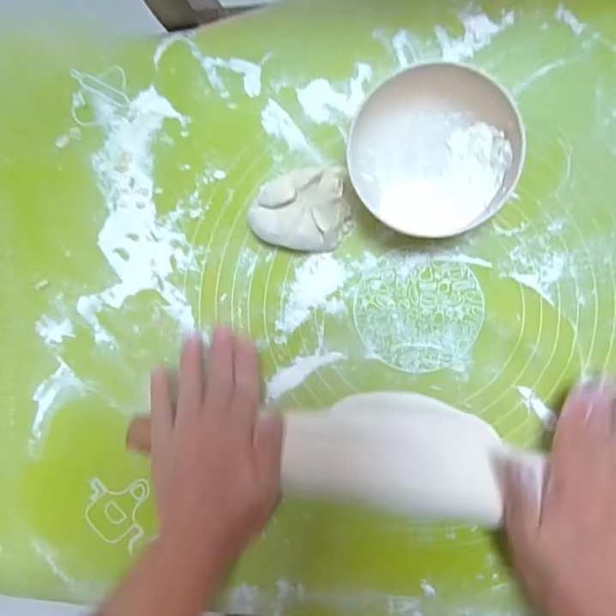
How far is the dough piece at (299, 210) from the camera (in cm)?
37.4
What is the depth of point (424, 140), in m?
0.333
